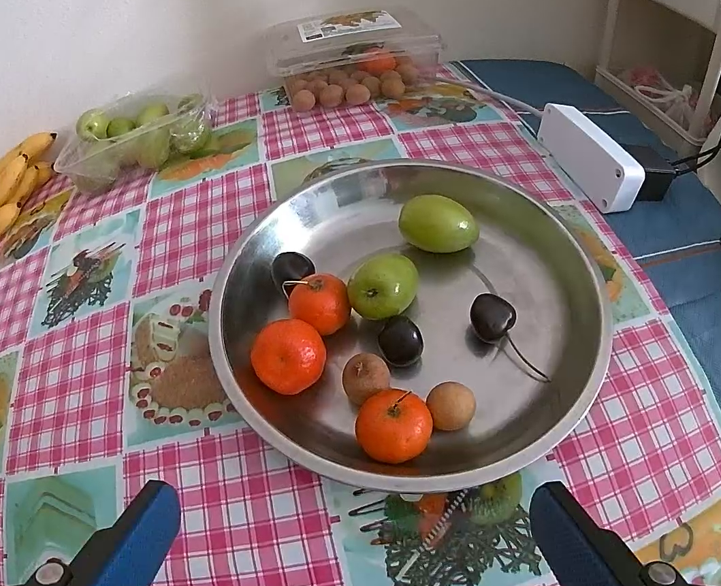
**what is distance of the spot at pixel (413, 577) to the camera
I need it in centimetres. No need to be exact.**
16

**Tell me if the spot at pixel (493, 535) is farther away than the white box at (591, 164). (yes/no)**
no

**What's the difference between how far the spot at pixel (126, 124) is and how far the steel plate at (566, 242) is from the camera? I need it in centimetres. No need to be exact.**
19

